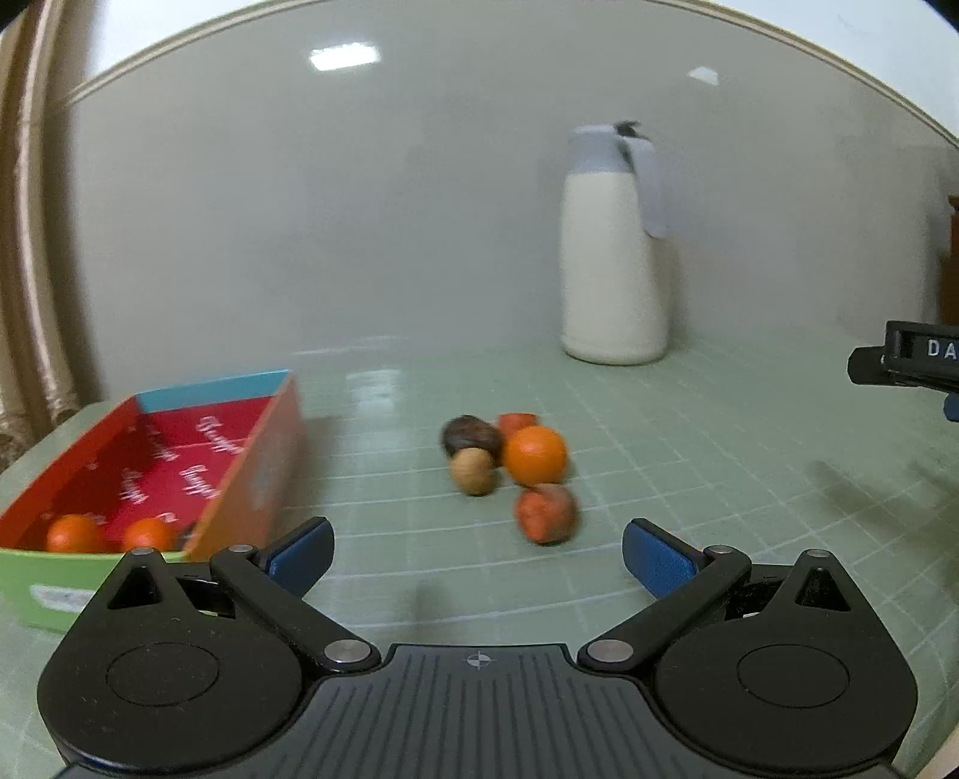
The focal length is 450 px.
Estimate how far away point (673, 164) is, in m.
0.505
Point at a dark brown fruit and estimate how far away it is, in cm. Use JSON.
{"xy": [467, 431], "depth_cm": 29.5}
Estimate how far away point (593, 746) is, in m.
0.041
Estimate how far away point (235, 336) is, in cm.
55.0
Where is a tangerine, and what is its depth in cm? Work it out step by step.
Pixel: (534, 453)
Opposite edges: (503, 460), (566, 450)
Size in pixels = √((566 − 503)² + (460 − 450)²) = 64 px
Physical size ≈ 3.8 cm
Distance = focal length × physical size ÷ size in pixels = 450 × 3.8 ÷ 64 = 26.7 cm
